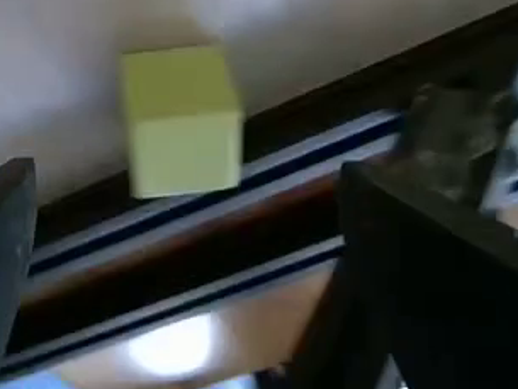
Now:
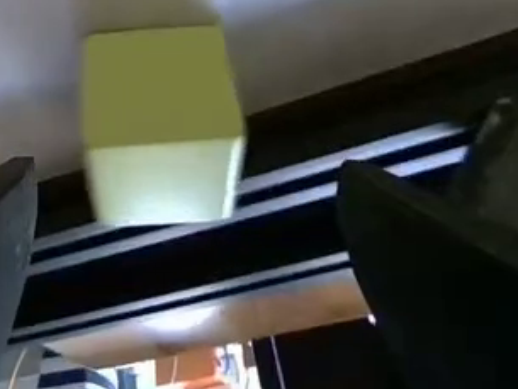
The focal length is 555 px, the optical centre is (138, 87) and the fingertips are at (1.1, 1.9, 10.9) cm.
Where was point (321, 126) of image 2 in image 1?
[301, 116]
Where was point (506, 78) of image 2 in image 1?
[428, 74]
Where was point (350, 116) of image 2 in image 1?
[321, 109]
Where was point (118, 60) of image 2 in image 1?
[147, 68]
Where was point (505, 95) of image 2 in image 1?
[426, 83]
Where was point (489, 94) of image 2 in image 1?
[416, 85]
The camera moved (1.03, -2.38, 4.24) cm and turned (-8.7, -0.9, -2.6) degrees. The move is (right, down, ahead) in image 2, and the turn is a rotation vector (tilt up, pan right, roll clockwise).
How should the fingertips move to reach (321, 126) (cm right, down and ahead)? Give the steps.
In image 1: (301, 116)
Lens distortion: small
Without the rotation = (301, 116) rotated by (8.7, 0.9, 2.6) degrees = (311, 39)
Shift in y = 39 - 126 = -87 px
Pixels from centre = 39 - 87 = -48 px
Depth = (focal length * move down - pixels from centre * move ahead) / shift = (555 * (-2.38) - (-48) * 4.24) / (-87) = (-1320.9 - (-203.52)) / (-87) = -1117.38 / (-87) = 12.8 cm
Right of the camera = (x - centre x) * depth / focal length = (321 - 138) * 12.8 / 555 = 4.2 cm
Down from the camera = (y - centre y) * depth / focal length = (126 - 87) * 12.8 / 555 = 0.9 cm
From the fingertips = (right, down, depth) - fingertips = (4.2, 0.9, 12.8) - (1.1, 1.9, 10.9) = (3.1, -1.0, 1.9) cm
Between the fingers? no
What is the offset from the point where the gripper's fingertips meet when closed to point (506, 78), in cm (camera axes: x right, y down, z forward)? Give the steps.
In image 1: (428, 74)
Lens distortion: small
Without the rotation = (428, 74) rotated by (8.7, 0.9, 2.6) degrees = (445, 2)
Shift in y = 2 - 78 = -76 px
Pixels from centre = 2 - 87 = -85 px
Depth = (focal length * move down - pixels from centre * move ahead) / shift = (555 * (-2.38) - (-85) * 4.24) / (-76) = (-1320.9 - (-360.4)) / (-76) = -960.5 / (-76) = 12.6 cm
Right of the camera = (x - centre x) * depth / focal length = (506 - 138) * 12.6 / 555 = 8.4 cm
Down from the camera = (y - centre y) * depth / focal length = (78 - 87) * 12.6 / 555 = -0.2 cm
From the fingertips = (right, down, depth) - fingertips = (8.4, -0.2, 12.6) - (1.1, 1.9, 10.9) = (7.3, -2.1, 1.7) cm
Between the fingers? no
